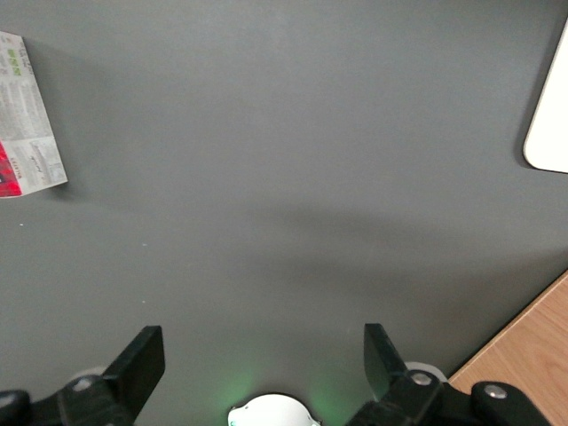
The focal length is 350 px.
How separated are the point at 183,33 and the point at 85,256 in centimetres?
40.3

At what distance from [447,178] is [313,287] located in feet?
0.92

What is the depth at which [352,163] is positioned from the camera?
0.53m

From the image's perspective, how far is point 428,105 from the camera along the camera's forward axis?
503mm

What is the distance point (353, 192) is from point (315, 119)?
0.13m

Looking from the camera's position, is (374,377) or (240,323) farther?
(240,323)

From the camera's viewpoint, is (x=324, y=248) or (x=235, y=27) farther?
(x=324, y=248)

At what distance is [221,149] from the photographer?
0.53 m

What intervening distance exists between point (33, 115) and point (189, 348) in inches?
18.21

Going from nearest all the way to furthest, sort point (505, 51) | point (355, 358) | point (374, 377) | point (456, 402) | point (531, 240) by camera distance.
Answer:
point (456, 402)
point (374, 377)
point (505, 51)
point (531, 240)
point (355, 358)

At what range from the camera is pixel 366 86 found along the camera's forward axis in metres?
0.50

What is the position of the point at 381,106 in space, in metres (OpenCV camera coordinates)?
(0.139, -0.163, 0.506)

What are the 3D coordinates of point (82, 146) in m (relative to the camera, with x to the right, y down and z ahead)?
(-0.321, -0.112, 0.539)

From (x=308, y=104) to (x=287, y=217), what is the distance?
0.18 m

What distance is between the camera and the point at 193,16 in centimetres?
47.7

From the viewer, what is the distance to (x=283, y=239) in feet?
1.89

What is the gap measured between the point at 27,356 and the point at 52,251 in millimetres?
241

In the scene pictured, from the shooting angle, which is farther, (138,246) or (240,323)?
(240,323)

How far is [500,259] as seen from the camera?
574 millimetres

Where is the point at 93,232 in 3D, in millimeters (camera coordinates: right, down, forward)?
(-329, 26, 583)

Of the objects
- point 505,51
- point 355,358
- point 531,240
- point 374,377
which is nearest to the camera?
point 374,377

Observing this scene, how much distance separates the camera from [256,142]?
528mm

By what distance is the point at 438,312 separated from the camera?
0.61 m
